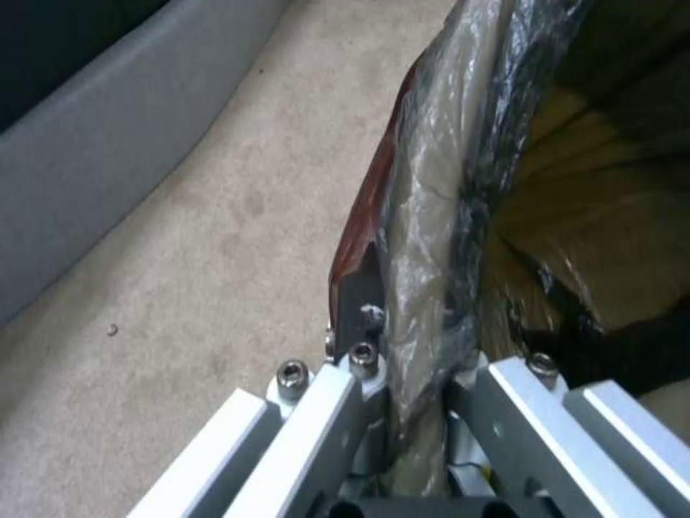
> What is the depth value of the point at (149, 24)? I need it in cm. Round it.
59
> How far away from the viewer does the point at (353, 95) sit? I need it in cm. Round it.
78
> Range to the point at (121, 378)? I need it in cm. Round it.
48
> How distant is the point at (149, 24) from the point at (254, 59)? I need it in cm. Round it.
33
